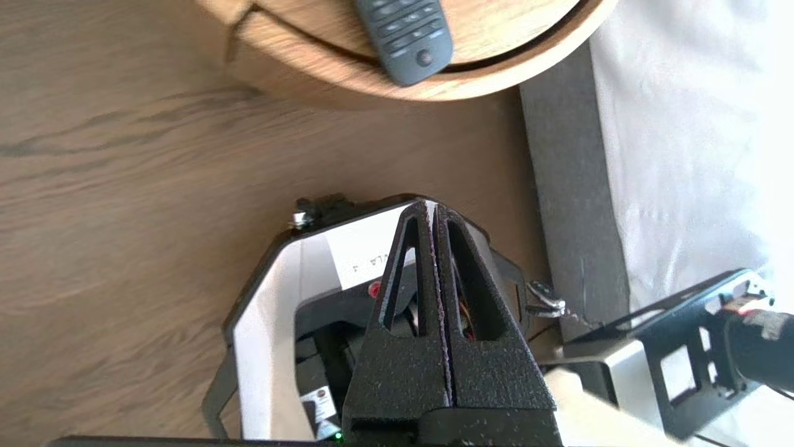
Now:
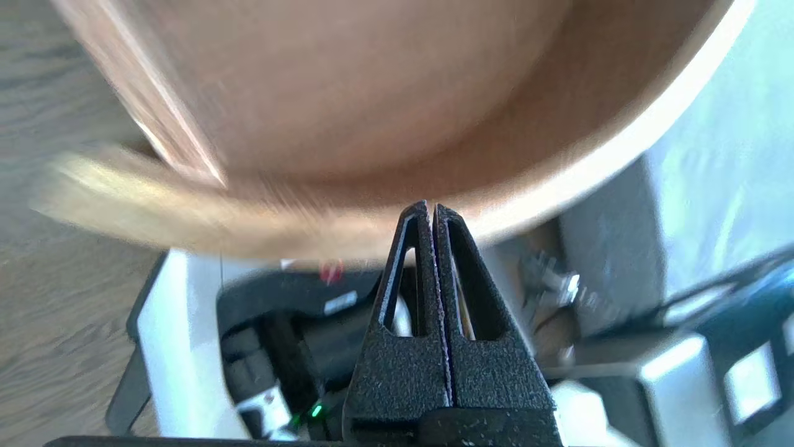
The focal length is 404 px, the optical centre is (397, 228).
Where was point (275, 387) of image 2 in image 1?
[326, 386]
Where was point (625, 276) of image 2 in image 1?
[600, 300]
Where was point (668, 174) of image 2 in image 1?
[630, 224]
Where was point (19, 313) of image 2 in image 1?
[111, 323]
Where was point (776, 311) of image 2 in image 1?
[692, 324]
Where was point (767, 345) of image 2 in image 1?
[684, 347]
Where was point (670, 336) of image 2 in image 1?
[622, 338]
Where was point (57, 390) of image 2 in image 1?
[134, 389]
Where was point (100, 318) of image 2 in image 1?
[173, 328]
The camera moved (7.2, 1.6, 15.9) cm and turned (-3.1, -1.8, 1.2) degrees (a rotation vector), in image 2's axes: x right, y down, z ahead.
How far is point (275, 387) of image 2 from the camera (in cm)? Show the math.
In image 1: (326, 386)
Lens distortion: small
Corrected for the turn = (326, 386) rotated by (3.1, 1.8, -1.2) degrees = (343, 362)
Parallax in x = 343 - 275 = 68 px
Pixels from centre = 343 - 397 = -54 px
Depth = (focal length * move right - pixels from centre * move ahead) / parallax = (404 * 7.2 - (-54) * 15.9) / 68 = (2908.8 - (-858.6)) / 68 = 3767.4 / 68 = 55.4 cm
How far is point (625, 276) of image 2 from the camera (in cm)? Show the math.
In image 1: (600, 300)
Lens distortion: small
Corrected for the turn = (600, 300) rotated by (3.1, 1.8, -1.2) degrees = (616, 274)
Parallax in x = 616 - 625 = -9 px, too small to triangulate
Depth by eye ~ 66.3 cm
